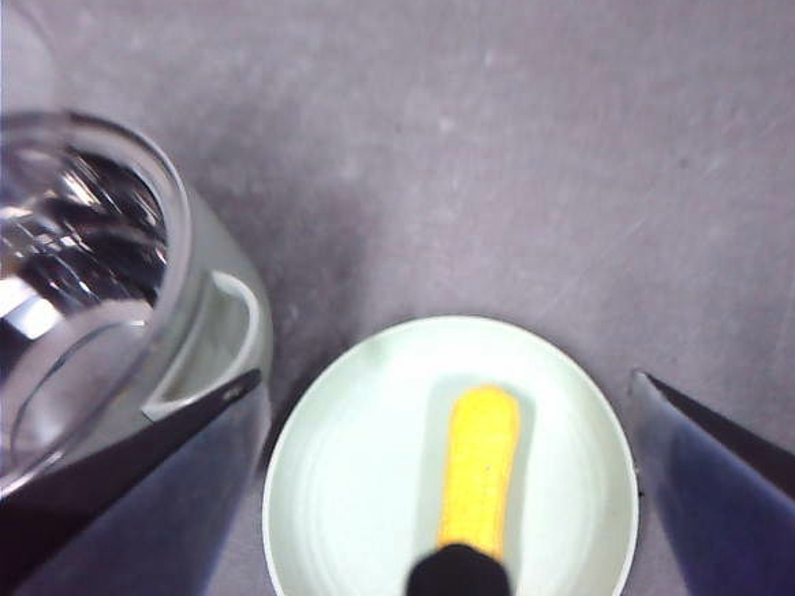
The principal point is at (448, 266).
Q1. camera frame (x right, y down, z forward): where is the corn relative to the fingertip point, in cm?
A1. (2.0, 6.0, 19.8)

